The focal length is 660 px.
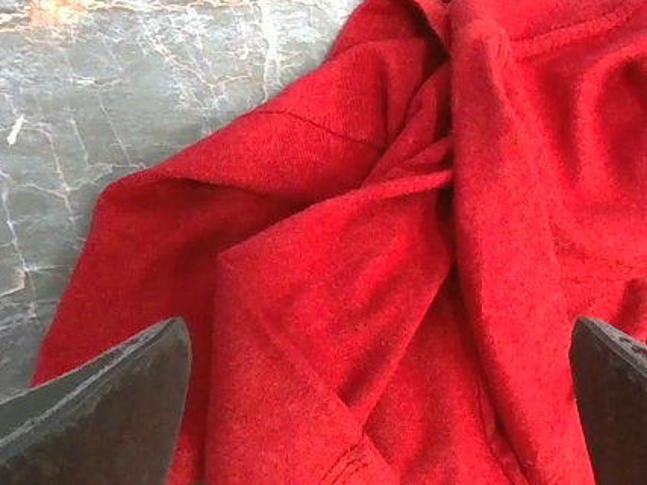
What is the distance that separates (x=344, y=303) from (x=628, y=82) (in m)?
0.13

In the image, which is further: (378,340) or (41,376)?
(378,340)

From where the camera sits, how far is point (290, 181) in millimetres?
198

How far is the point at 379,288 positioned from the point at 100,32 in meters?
0.11

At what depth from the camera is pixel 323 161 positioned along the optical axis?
20.5 centimetres

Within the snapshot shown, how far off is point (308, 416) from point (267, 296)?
34 millimetres

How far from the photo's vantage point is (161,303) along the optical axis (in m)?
0.18

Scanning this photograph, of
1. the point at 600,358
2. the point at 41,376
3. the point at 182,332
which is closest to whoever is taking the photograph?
the point at 600,358

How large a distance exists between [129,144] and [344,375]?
0.09 metres

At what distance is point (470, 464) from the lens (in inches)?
8.21

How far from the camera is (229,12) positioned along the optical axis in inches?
8.26

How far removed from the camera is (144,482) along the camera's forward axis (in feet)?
0.40

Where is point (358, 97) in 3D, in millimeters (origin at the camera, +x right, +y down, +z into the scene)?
(12, -47, 215)

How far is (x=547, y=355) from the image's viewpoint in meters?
0.20

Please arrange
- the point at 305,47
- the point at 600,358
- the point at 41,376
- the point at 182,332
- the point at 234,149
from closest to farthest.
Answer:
1. the point at 600,358
2. the point at 182,332
3. the point at 41,376
4. the point at 234,149
5. the point at 305,47

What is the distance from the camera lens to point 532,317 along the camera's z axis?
20.1cm

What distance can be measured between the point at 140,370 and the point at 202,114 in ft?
0.33

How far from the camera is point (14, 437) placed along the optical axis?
0.285 ft

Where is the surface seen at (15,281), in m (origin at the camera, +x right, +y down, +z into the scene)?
(-0.077, 0.010, 0.173)

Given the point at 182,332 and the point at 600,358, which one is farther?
the point at 182,332

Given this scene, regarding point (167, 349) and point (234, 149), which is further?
point (234, 149)

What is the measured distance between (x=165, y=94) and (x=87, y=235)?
0.155 ft

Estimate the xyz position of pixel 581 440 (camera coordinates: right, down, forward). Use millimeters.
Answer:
(89, 68, 216)
